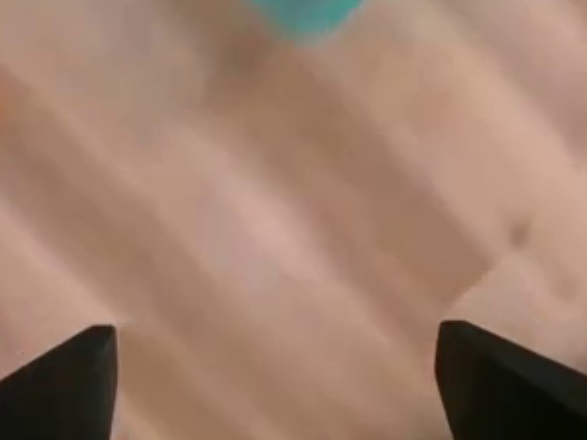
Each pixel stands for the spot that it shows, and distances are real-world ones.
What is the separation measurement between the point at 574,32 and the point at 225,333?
22.6cm

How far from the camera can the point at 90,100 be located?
1.022 feet

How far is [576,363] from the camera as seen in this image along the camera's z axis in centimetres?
35.7

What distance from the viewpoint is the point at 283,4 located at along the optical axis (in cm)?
31.0

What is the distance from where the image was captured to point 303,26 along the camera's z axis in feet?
1.026

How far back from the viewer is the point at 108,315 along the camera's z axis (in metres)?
0.333

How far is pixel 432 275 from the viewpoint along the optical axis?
1.122ft

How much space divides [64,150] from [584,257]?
271 millimetres

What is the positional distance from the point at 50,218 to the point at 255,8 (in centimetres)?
14.7

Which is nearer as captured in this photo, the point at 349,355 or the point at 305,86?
the point at 305,86

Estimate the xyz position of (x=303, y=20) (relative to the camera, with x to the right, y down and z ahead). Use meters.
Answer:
(0.004, -0.095, 0.312)

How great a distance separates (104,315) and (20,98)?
0.391 feet

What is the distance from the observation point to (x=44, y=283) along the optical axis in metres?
0.327

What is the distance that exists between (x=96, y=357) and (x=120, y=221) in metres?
0.245

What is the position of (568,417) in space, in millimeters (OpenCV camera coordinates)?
(30, 22, 75)

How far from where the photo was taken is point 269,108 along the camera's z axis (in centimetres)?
31.9

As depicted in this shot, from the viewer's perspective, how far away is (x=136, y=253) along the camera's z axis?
328 mm

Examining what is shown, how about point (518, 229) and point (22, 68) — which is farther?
point (518, 229)

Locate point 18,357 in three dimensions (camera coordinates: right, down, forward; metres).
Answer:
(-0.149, 0.075, 0.334)

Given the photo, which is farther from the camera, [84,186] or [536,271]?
[536,271]
